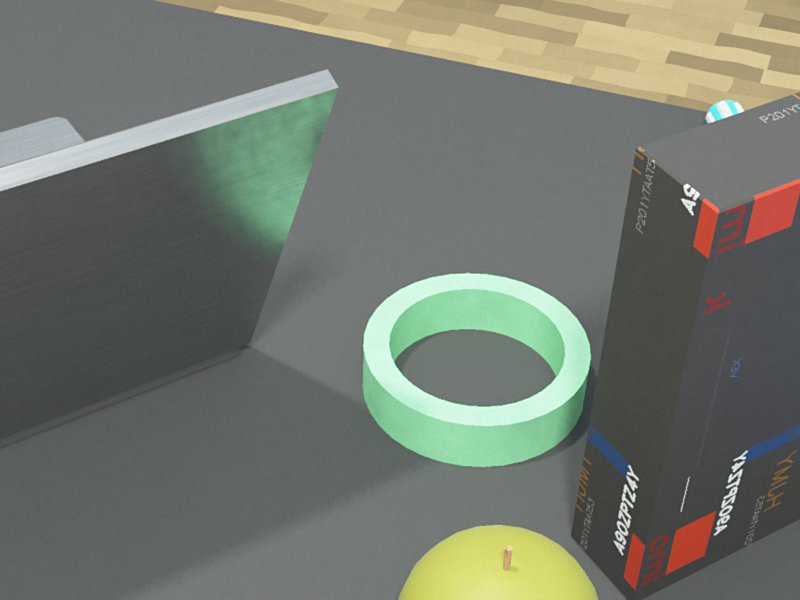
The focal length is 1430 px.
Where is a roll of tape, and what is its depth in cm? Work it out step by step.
Pixel: (471, 425)
Endpoints: (364, 352), (585, 388)
Apparent size = sqrt((585 - 364)**2 + (388 - 352)**2) = 224 px
Real size ~ 9.5 cm
Depth = focal length * real size / apparent size = 1430 * 9.5 / 224 = 60.6 cm
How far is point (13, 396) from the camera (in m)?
0.560
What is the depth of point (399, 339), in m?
0.641
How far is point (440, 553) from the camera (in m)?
0.484
